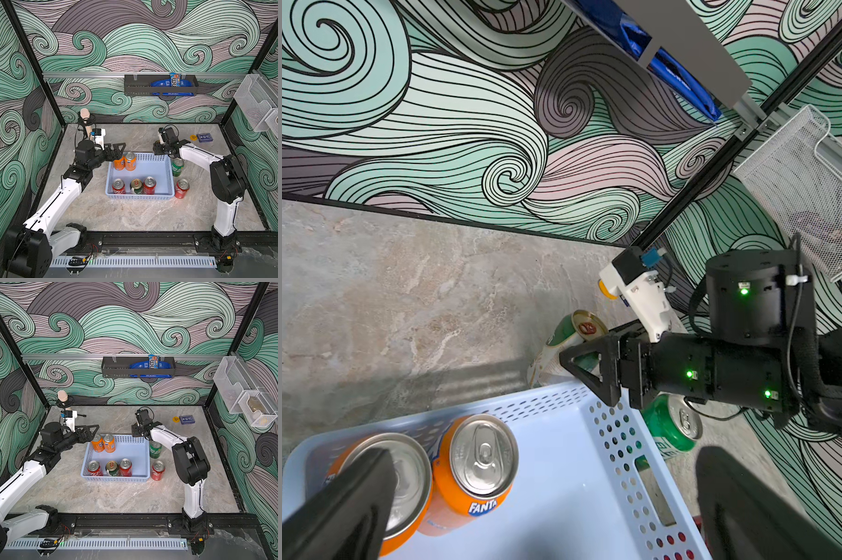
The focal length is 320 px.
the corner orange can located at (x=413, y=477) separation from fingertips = 5.8 inches
